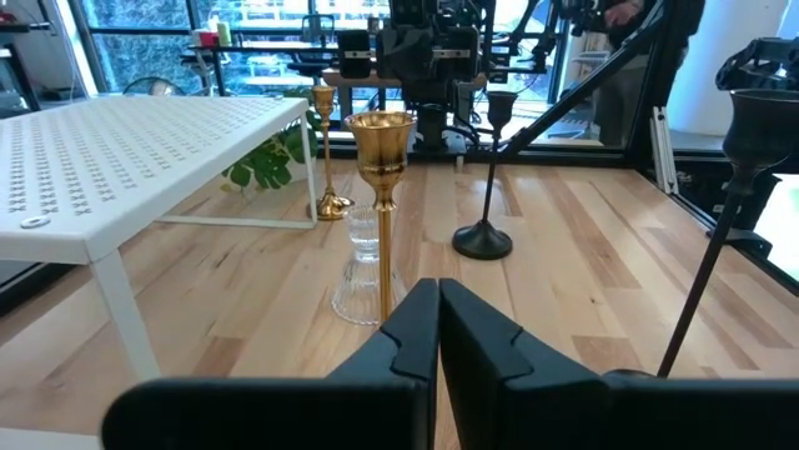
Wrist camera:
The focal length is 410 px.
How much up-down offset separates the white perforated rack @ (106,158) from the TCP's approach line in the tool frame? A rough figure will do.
Target offset 10 millimeters up.
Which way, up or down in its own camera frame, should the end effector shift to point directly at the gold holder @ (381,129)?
The gripper should go up.
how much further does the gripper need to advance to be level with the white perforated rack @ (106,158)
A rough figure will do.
About 162 millimeters.
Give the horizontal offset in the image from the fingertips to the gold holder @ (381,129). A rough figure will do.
20 millimeters left.
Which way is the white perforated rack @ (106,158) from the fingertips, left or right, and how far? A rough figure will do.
Roughly 202 millimeters left for the white perforated rack @ (106,158).
